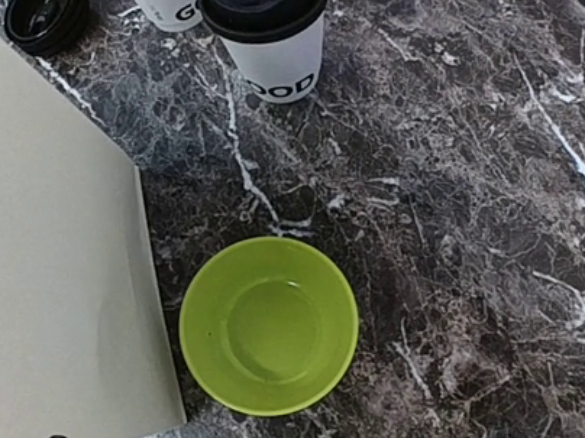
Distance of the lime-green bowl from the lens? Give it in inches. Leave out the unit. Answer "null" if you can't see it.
13.4
